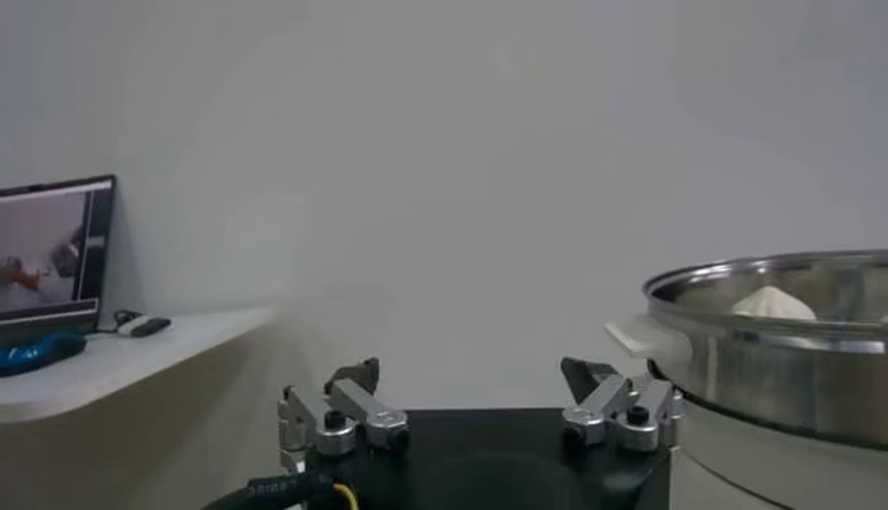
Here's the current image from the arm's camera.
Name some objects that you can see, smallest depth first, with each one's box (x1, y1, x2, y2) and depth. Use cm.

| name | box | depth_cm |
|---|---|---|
| stainless steel pot | [608, 251, 888, 448] | 26.6 |
| white steamer base | [670, 402, 888, 510] | 33.1 |
| blue computer mouse | [0, 333, 87, 377] | 46.6 |
| laptop | [0, 176, 117, 348] | 68.6 |

